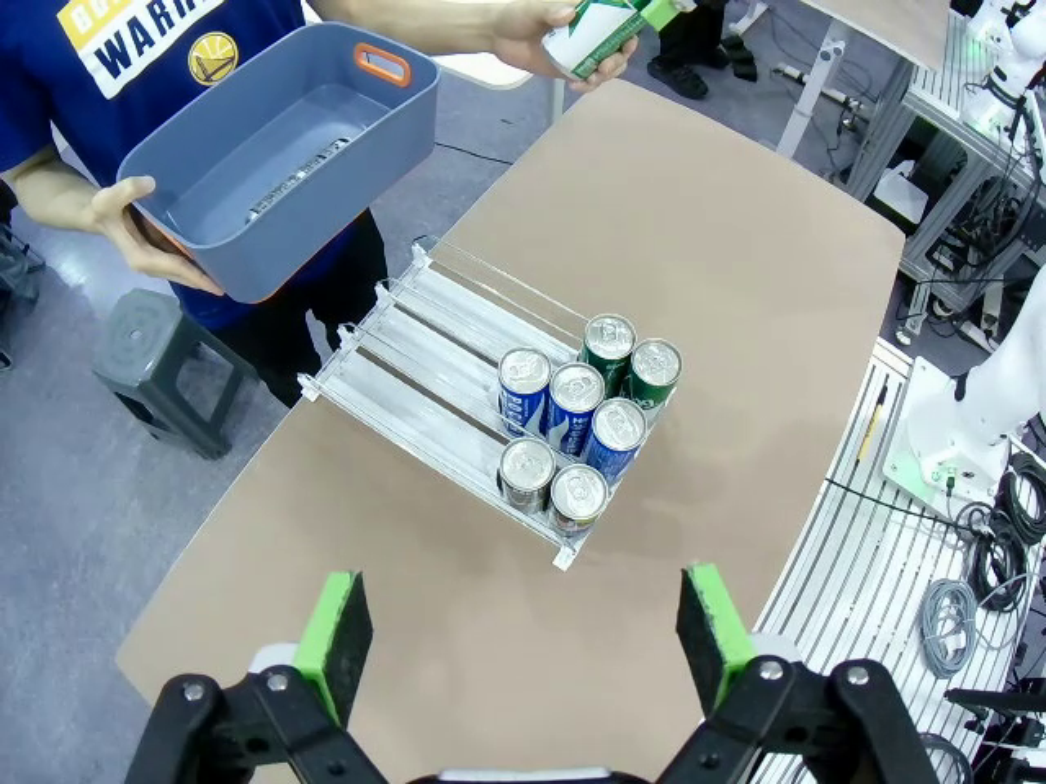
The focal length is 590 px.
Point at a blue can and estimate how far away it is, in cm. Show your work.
Location: (576, 387)
Edges: (550, 402), (592, 413)
Span in pixels = sqrt((592 - 550)^2 + (413 - 402)^2) = 43 px
Physical span: about 4.1 cm
Distance = focal length * physical span / span in pixels = 590 * 4.1 / 43 = 56.3 cm
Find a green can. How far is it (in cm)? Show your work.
Location: (608, 334)
Edges: (583, 348), (628, 361)
Span in pixels = sqrt((628 - 583)^2 + (361 - 348)^2) = 47 px
Physical span: about 4.6 cm
Distance = focal length * physical span / span in pixels = 590 * 4.6 / 47 = 57.7 cm
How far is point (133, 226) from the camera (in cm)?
43.4
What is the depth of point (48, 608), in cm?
132.7
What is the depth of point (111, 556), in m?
1.43
